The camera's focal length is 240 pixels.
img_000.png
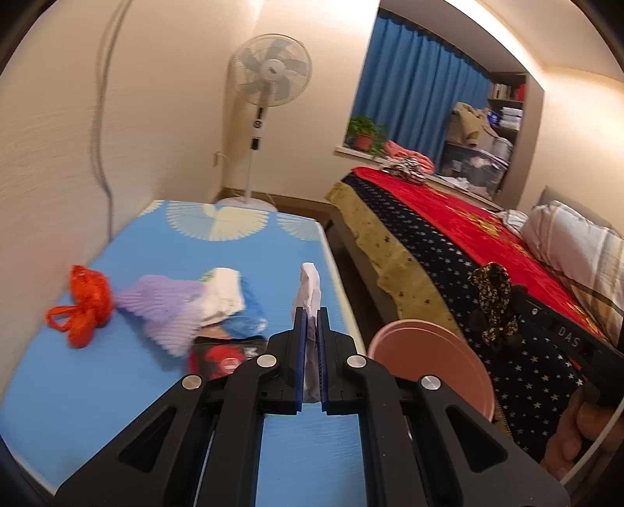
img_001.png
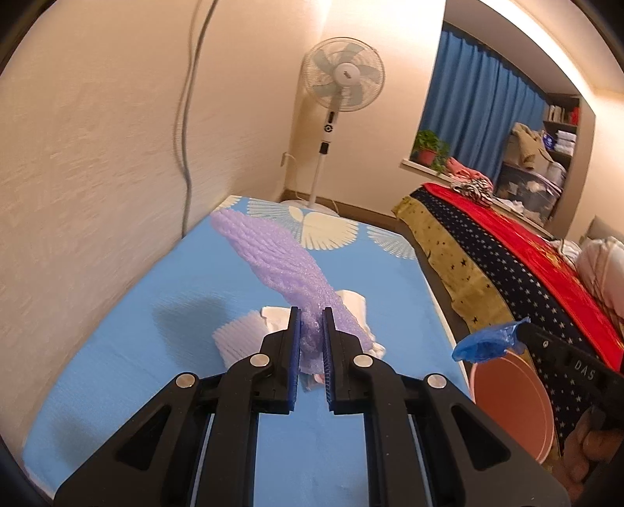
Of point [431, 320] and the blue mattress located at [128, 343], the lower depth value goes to the blue mattress located at [128, 343].
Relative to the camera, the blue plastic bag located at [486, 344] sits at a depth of 164 mm.
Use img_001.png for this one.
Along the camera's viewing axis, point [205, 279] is 321 mm out.
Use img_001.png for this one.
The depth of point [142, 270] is 288 mm.
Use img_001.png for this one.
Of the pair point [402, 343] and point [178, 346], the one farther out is point [402, 343].
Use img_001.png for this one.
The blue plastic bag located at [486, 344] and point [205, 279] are 350 mm apart.
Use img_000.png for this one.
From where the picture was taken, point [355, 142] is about 1776 mm away.
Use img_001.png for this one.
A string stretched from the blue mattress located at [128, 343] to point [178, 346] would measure 60 mm.
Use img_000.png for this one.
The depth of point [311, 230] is 579 mm.
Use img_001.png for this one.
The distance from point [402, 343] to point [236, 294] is 238 mm.
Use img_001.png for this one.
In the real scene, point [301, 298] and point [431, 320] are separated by 303 mm, point to point.
